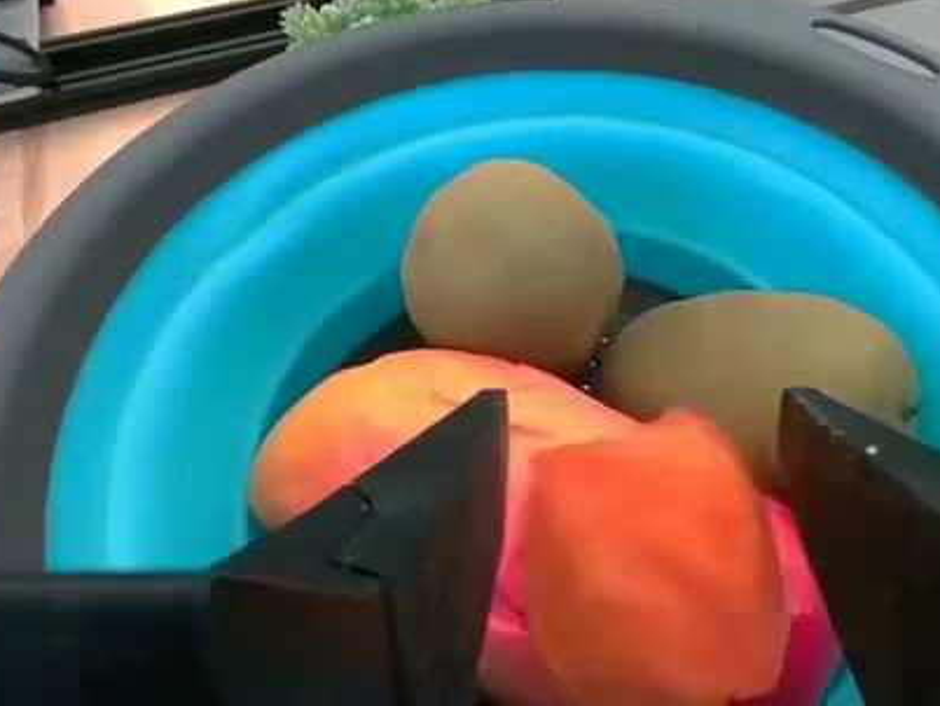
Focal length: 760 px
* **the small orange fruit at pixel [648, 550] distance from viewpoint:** 9.7 cm
